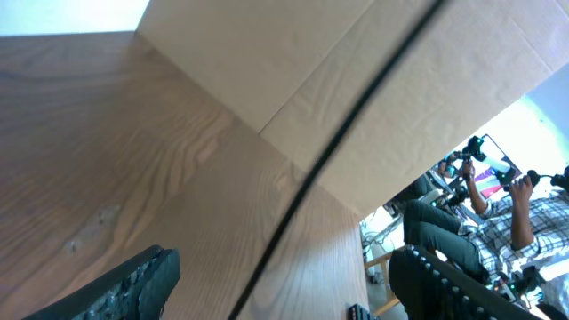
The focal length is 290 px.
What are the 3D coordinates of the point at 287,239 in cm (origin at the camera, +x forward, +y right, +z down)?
(57.5, 0.2, 15.8)

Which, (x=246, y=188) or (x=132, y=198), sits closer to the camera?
(x=132, y=198)

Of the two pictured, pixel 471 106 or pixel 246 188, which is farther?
pixel 471 106

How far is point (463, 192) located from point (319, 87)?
84.07 inches

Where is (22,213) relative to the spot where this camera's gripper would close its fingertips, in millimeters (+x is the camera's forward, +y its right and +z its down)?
(203, -274, 22)

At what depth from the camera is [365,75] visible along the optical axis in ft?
2.27

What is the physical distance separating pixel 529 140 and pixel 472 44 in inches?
116.88

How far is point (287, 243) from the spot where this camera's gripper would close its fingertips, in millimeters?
488

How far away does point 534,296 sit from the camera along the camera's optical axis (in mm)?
1596

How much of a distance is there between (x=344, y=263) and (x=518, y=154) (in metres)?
3.09

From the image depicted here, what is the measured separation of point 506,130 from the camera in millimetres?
2869

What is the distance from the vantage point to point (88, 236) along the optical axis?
0.33 meters

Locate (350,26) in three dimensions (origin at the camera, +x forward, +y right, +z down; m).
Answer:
(0.650, 0.145, -0.303)

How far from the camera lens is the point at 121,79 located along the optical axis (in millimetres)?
558

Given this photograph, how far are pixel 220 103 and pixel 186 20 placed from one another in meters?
0.21

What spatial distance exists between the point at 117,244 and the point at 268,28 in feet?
1.81

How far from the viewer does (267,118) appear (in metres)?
0.78

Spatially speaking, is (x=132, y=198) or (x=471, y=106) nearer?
(x=132, y=198)

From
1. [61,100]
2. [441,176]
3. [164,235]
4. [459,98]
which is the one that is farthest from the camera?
[441,176]

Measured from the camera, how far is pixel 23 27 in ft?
1.50

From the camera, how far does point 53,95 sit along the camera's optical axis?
42.5 cm

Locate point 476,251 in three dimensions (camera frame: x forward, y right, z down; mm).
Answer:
(1743, 1155, 554)

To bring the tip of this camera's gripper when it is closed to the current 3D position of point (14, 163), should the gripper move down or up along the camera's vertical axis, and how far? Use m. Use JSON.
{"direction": "up", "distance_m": 0.030}

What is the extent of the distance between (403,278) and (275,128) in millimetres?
704

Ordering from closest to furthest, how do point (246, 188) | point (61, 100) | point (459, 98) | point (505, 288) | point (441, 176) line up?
point (61, 100)
point (246, 188)
point (459, 98)
point (505, 288)
point (441, 176)

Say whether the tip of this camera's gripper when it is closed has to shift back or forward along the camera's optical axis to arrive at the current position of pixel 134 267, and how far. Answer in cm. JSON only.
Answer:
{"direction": "back", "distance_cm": 1.8}

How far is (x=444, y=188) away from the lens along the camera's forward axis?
2544 millimetres
